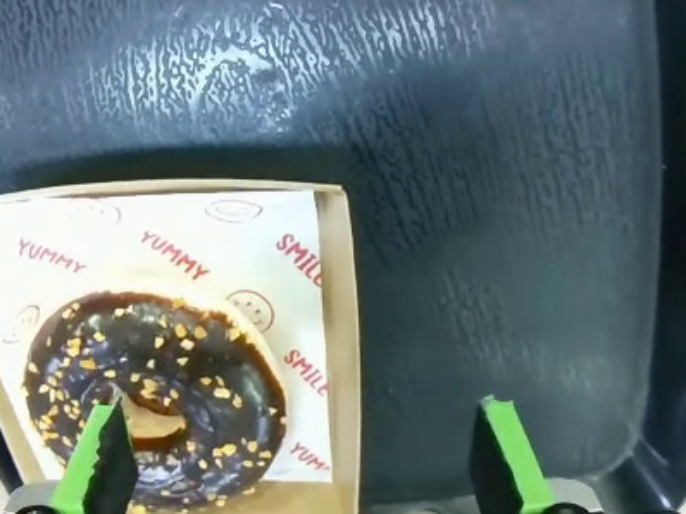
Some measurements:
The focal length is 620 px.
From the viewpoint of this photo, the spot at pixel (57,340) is 189mm away.
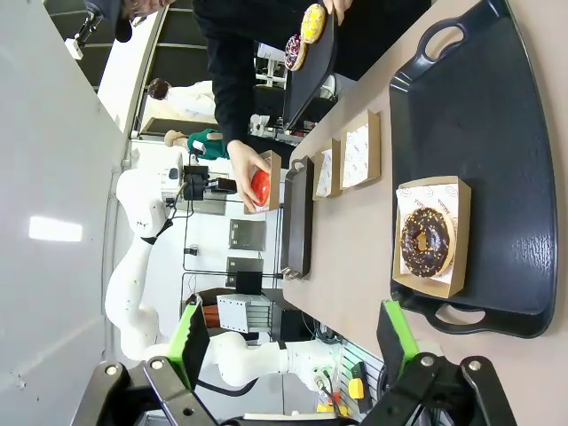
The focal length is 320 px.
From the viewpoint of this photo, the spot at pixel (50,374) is 2024mm away.
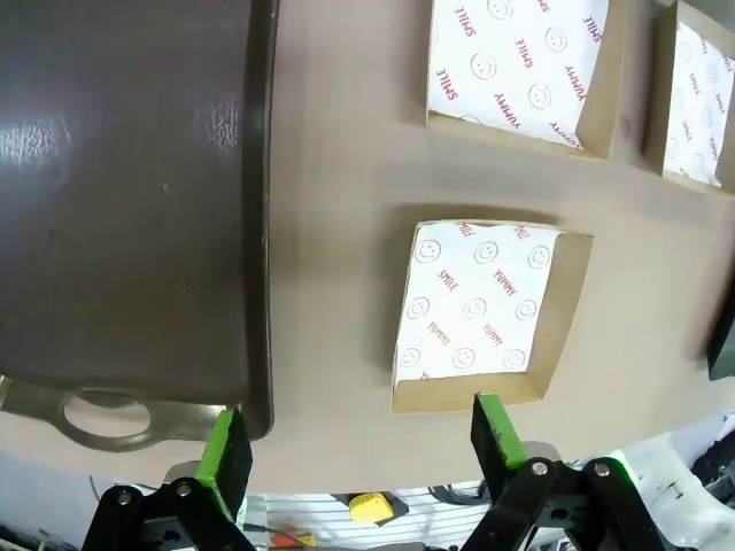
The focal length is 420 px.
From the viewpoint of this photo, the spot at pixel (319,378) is 304mm away.
